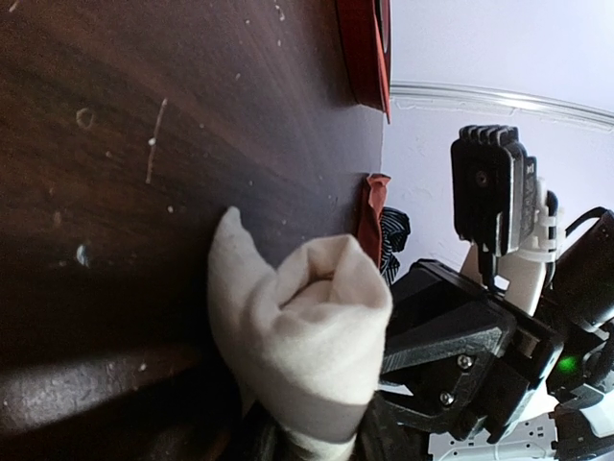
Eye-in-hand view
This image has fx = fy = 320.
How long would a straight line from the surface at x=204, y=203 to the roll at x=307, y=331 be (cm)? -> 4.0
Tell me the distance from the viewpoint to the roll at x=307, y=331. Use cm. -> 6.6
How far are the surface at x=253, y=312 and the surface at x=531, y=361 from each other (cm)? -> 12.9
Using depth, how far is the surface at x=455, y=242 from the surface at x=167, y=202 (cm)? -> 72.8
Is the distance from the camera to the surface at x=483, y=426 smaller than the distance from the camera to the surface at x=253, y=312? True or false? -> false
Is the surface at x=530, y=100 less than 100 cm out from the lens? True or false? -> true
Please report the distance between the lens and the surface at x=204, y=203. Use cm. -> 7.7
